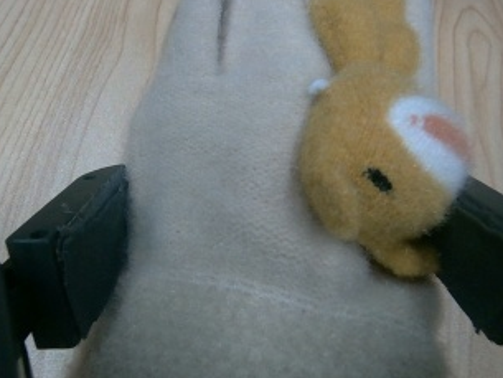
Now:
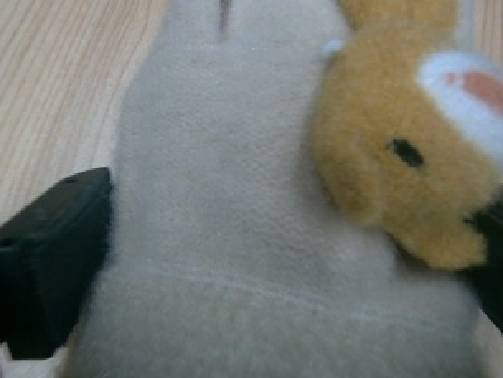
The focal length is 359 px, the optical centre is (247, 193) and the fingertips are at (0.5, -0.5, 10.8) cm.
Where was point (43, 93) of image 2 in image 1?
[23, 113]
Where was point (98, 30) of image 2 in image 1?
[76, 55]
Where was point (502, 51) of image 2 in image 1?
[439, 75]
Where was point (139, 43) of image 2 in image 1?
[115, 68]
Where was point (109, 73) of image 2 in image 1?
[87, 95]
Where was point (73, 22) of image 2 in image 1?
[52, 46]
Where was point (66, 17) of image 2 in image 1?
[46, 42]
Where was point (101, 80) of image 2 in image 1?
[79, 100]
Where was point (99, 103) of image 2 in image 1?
[78, 122]
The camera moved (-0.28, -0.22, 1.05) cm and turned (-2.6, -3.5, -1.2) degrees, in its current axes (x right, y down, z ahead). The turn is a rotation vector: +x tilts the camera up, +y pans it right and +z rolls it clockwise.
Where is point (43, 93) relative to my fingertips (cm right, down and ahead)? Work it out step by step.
In image 1: (23, 113)
Lens distortion: small, but the shift is too small to rely on once the turn is undone
Depth ≈ 11.6 cm
Right of the camera = (x - centre x) × depth / focal length = (43 - 247) × 11.6 / 359 = -6.6 cm
Down from the camera = (y - centre y) × depth / focal length = (93 - 193) × 11.6 / 359 = -3.2 cm
From the fingertips = (right, down, depth) - fingertips = (-6.6, -3.2, 11.6) - (0.5, -0.5, 10.8) = (-7.1, -2.7, 0.8) cm
Between the fingers? no
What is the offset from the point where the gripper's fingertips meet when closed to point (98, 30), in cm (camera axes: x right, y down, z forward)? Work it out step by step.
In image 1: (76, 55)
Lens distortion: small
With the camera's turn undone = (76, 55) rotated by (2.6, 3.5, 1.2) degrees = (102, 37)
Parallax in y = 37 - 30 = 7 px, too small to triangulate
Depth ≈ 12.5 cm
Right of the camera = (x - centre x) × depth / focal length = (98 - 247) × 12.5 / 359 = -5.2 cm
Down from the camera = (y - centre y) × depth / focal length = (30 - 193) × 12.5 / 359 = -5.7 cm
From the fingertips = (right, down, depth) - fingertips = (-5.2, -5.7, 12.5) - (0.5, -0.5, 10.8) = (-5.7, -5.2, 1.7) cm
Between the fingers? no
